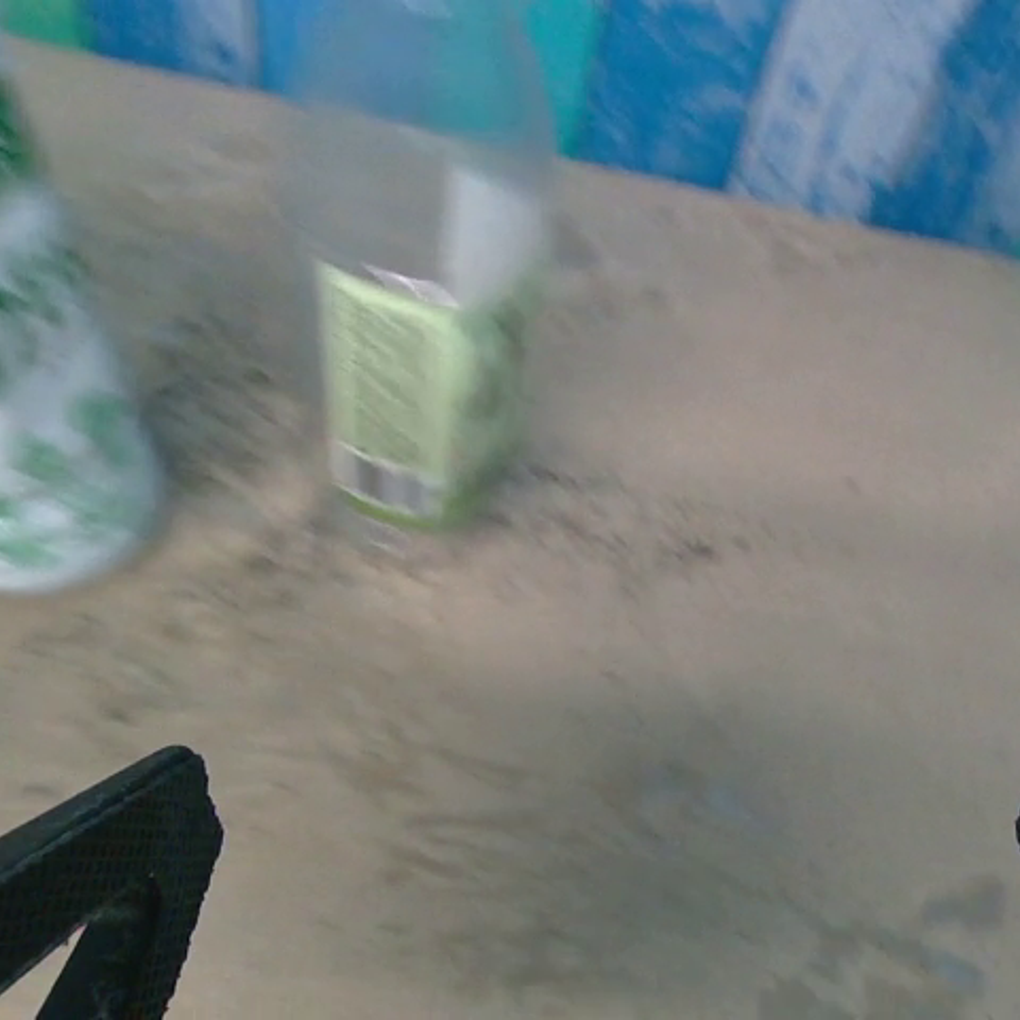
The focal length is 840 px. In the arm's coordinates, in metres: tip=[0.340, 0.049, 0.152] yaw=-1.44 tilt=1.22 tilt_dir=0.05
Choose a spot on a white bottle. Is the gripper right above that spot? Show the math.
White bottle: pixel (9, 426)
Where the gripper would land: below the picture
Offset right in the picture ≈ -0.137 m
Offset up in the picture ≈ 0.109 m
Picture right, in the arm's axes = (cos(yaw), sin(yaw)) = (cos(-1.44), sin(-1.44)) = (0.130, -0.991)
Picture up, in the arm's axes = (-sin(yaw), cos(yaw)) = (0.991, 0.130)
Move = offset right × picture right + offset up × picture up = -0.137 × (0.130, -0.991) + 0.109 × (0.991, 0.130) = (0.090, 0.150) m
Target = tip + move = (0.340, 0.049) + (0.090, 0.150) = (0.430, 0.199) m
Length of the move = √(0.090² + 0.150²) = 0.175 m
Lined up (within 0.02 m)? 0.175 ≥ 0.02, so no
